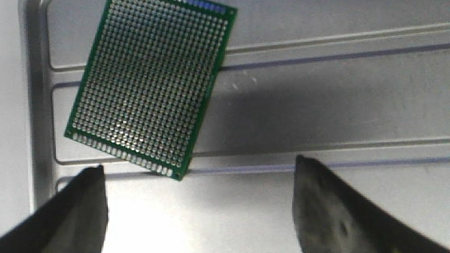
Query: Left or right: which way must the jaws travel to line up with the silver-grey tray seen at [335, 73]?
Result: Right
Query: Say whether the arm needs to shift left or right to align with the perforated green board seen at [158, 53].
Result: Left
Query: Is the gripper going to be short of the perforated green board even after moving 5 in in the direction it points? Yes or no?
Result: No
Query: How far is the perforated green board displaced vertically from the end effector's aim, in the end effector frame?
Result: Up by 0.9 in
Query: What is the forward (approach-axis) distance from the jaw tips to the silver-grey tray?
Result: 2.0 in
